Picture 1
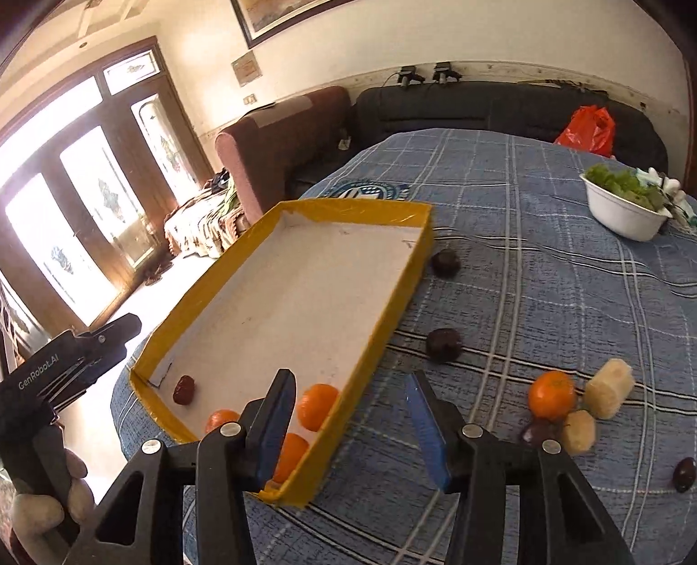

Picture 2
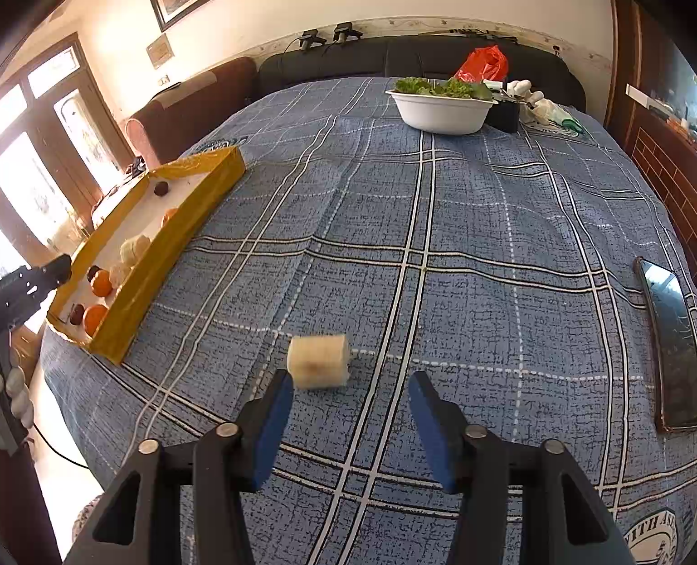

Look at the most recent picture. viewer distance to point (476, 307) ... 17 cm
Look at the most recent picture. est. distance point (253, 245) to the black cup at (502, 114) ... 38 cm
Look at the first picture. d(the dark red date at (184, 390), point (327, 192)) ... 39 cm
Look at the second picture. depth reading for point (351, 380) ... 16 cm
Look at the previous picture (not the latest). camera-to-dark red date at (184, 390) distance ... 22 cm
